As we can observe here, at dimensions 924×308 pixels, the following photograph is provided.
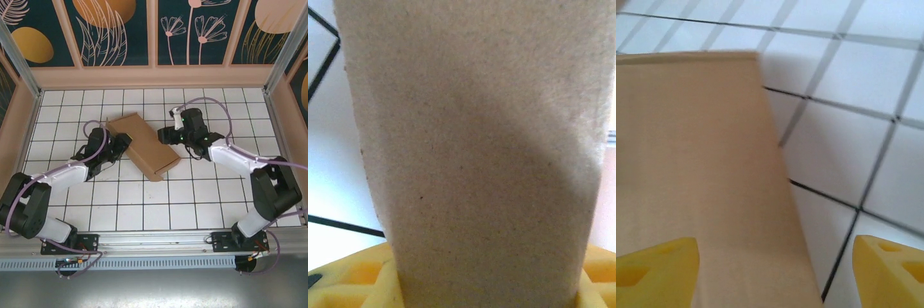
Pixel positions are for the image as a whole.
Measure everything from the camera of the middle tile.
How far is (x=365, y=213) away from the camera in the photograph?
0.557ft

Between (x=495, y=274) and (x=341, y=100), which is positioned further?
(x=341, y=100)

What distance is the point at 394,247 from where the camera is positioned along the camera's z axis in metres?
0.067

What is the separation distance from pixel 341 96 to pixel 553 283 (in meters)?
0.148

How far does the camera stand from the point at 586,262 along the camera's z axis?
6.9 cm

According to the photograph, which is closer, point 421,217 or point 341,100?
point 421,217

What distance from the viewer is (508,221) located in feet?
0.195

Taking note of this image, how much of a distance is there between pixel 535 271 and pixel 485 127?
38mm

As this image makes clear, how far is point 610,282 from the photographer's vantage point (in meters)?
0.063

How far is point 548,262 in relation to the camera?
0.197 ft

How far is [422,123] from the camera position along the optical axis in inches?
2.22

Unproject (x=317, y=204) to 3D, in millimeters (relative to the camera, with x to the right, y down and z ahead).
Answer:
(-81, 29, 148)

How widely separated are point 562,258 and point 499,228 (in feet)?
0.056

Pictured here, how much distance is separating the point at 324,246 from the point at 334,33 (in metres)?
0.123

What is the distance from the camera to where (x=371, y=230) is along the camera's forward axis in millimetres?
174

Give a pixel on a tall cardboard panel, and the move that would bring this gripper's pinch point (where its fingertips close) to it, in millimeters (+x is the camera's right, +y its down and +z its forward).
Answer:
(485, 147), offset (-2, -36, -37)

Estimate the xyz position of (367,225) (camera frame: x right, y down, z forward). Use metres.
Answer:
(-0.063, 0.047, 0.172)
